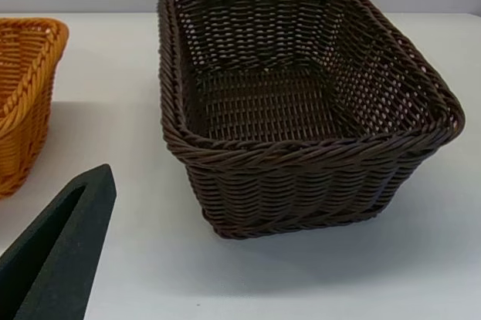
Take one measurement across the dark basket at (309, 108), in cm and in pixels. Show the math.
Physical size ≈ 19.1 cm
Edges: (162, 113), (453, 95)
Size in the image = sqrt((453 - 162)^2 + (113 - 95)^2) = 292 px
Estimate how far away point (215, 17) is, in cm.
49.9
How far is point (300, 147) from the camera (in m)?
0.287
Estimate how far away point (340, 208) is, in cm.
34.6
